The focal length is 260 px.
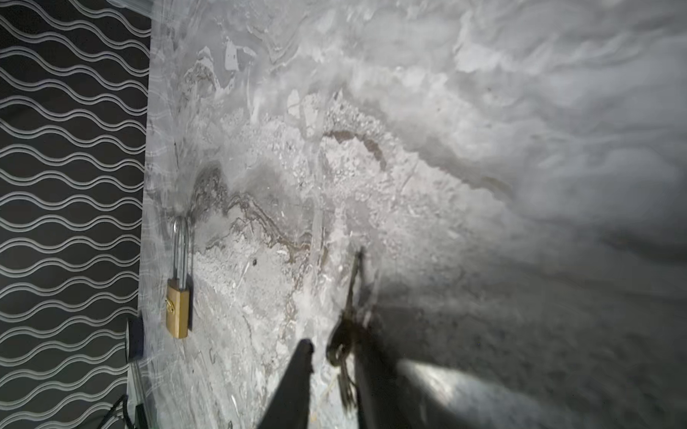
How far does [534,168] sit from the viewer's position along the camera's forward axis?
0.207 feet

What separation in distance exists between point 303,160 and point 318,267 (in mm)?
51

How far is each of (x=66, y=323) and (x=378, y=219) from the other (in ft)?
2.52

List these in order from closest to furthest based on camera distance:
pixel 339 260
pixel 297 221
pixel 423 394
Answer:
1. pixel 423 394
2. pixel 339 260
3. pixel 297 221

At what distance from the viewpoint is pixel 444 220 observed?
0.08 m

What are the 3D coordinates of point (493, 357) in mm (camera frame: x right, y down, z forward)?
(39, 35, 69)

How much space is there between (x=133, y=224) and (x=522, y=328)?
0.75 m

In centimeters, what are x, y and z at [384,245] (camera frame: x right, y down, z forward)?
(1.5, 1.0, 9.4)

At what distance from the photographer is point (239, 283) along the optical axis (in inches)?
7.08

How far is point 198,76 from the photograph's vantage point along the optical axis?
0.26 m

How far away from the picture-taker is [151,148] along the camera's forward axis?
46.9cm

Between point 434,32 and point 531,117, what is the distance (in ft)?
0.13

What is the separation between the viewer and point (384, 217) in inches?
3.69

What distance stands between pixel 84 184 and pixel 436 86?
0.72 meters

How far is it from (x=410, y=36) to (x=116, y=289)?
77.1 centimetres

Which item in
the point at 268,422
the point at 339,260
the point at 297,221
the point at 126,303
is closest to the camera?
the point at 268,422

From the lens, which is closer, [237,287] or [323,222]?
[323,222]

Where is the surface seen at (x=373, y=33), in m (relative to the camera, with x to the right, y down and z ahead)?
(0.011, -0.066, 0.098)

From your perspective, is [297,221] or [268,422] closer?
[268,422]

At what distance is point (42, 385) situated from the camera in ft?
1.67

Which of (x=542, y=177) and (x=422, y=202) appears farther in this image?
(x=422, y=202)

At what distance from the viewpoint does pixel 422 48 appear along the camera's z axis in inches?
3.28

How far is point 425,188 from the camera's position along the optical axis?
0.271 ft
